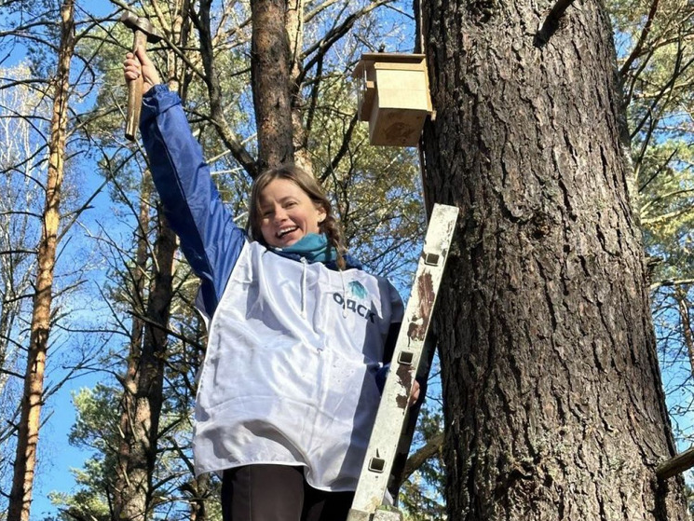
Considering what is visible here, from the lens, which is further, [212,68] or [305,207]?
[212,68]

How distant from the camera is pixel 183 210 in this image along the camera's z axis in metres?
2.09

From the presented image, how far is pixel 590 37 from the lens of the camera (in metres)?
2.06

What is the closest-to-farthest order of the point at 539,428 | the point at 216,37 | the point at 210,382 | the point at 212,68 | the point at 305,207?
1. the point at 539,428
2. the point at 210,382
3. the point at 305,207
4. the point at 212,68
5. the point at 216,37

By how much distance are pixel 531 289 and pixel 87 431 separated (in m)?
17.0

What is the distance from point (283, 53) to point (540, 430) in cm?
384

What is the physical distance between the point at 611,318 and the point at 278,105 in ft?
11.0

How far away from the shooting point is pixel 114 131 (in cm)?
1372

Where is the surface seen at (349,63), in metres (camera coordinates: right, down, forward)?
(0.03, -1.86, 7.82)

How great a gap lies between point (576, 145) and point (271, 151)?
9.19 ft

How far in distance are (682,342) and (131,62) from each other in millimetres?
5809

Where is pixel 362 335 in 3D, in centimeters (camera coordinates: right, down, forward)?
(4, 19, 214)

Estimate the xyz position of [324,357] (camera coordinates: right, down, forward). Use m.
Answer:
(-0.05, 0.23, 1.98)

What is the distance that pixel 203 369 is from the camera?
2008 mm

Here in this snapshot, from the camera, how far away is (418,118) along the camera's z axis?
2201mm

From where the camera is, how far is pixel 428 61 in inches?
86.9

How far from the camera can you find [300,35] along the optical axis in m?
6.13

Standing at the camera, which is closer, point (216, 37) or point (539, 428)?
point (539, 428)

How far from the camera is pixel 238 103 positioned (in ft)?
43.2

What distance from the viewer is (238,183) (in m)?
10.1

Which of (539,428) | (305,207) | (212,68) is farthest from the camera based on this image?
(212,68)

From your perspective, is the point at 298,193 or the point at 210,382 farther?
the point at 298,193

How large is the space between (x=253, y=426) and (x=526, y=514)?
616 mm
